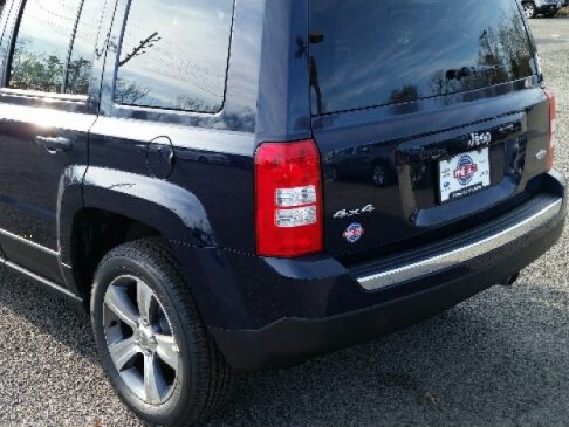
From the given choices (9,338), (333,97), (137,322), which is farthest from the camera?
(9,338)

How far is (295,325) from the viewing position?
266 centimetres

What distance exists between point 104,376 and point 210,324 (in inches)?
42.4

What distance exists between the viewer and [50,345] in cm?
394

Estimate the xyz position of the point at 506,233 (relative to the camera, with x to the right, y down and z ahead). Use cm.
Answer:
(92, 8, 321)

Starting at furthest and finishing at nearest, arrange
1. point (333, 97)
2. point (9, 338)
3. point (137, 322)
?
point (9, 338) → point (137, 322) → point (333, 97)

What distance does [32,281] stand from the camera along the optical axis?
3.84 m

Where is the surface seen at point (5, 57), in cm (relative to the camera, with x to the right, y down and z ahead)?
(-141, -78, 376)

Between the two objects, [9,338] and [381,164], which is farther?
[9,338]

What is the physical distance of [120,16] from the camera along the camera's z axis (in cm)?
311

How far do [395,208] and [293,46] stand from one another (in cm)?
70

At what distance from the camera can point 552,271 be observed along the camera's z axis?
4675 millimetres

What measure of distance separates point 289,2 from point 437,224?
1012 millimetres

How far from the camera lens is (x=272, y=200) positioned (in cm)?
256

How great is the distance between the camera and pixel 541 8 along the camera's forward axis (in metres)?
32.8

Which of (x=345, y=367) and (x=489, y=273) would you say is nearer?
(x=489, y=273)

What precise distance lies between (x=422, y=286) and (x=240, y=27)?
1145 mm

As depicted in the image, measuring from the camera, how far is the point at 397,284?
277 cm

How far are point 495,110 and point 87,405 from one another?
217 centimetres

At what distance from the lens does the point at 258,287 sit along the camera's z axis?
105 inches

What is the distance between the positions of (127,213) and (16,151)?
94 centimetres

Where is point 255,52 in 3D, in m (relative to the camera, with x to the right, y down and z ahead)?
(-0.10, -0.55, 2.60)

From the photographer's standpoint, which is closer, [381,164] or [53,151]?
[381,164]
